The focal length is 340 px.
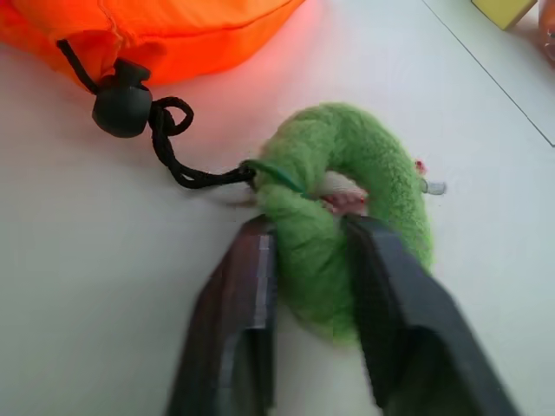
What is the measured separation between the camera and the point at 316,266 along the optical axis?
8.4cm

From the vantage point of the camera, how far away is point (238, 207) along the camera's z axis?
109 mm

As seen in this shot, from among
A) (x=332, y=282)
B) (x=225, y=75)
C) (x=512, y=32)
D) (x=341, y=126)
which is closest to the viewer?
(x=332, y=282)

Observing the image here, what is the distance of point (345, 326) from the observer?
84 millimetres

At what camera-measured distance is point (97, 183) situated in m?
0.100

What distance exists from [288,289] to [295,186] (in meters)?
0.028

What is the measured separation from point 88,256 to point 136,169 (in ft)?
0.100

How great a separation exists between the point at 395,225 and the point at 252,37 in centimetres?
10.4

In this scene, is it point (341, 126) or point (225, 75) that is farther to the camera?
point (225, 75)

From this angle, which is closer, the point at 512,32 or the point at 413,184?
the point at 413,184

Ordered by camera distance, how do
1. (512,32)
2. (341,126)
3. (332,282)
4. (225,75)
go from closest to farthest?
1. (332,282)
2. (341,126)
3. (225,75)
4. (512,32)

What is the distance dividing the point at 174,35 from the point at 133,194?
5.4cm

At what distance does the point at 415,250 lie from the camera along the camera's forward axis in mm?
101

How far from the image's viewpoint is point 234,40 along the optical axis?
0.449ft

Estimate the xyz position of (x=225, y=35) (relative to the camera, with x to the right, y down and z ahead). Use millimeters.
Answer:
(-18, -66, 129)

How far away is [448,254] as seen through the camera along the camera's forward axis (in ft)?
0.412

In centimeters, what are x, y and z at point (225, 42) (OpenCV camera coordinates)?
(-1.9, -6.4, 13.2)

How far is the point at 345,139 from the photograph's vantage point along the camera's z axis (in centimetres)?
11.2

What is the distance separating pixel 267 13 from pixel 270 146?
0.088 meters

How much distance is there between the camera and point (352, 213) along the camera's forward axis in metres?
0.099

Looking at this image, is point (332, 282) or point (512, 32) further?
point (512, 32)

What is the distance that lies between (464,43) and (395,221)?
0.233 m

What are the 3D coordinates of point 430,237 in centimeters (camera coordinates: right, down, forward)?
(4.9, 1.0, 10.6)
